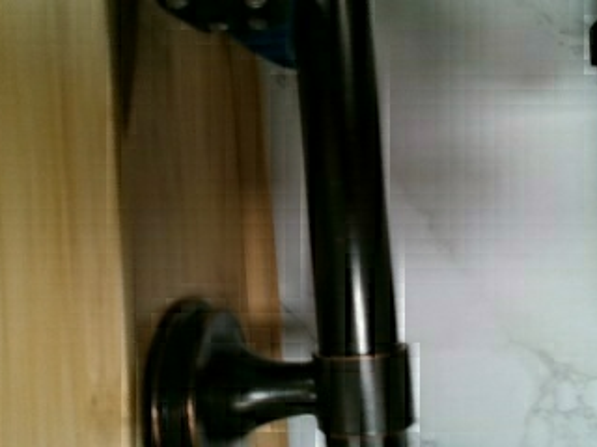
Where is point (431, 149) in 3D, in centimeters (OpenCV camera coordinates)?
(5.4, -3.0, 23.0)

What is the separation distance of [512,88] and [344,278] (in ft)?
0.415

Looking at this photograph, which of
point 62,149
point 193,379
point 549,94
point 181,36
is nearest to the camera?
point 62,149

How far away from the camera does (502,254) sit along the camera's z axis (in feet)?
0.732

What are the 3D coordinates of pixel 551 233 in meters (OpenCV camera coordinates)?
(0.098, 0.004, 0.219)

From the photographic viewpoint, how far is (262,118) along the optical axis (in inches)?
9.51

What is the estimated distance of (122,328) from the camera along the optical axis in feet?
0.371

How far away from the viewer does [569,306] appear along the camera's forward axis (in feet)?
0.712

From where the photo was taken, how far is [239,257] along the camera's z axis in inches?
8.24

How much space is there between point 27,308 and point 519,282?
0.175 m

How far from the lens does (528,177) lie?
0.727 ft

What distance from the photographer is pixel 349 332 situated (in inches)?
5.69

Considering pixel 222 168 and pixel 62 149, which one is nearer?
pixel 62 149

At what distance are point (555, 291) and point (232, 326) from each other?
13.0cm

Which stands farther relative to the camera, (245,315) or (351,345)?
(245,315)

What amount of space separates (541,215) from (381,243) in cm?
10.3

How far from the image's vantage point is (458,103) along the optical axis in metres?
0.229

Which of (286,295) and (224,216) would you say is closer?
(224,216)

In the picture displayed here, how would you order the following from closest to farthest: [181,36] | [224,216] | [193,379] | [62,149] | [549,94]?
[62,149], [193,379], [181,36], [224,216], [549,94]

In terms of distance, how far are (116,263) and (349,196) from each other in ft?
0.198

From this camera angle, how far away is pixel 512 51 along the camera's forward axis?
0.736ft

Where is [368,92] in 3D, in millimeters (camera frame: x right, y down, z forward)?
(18, -34, 149)
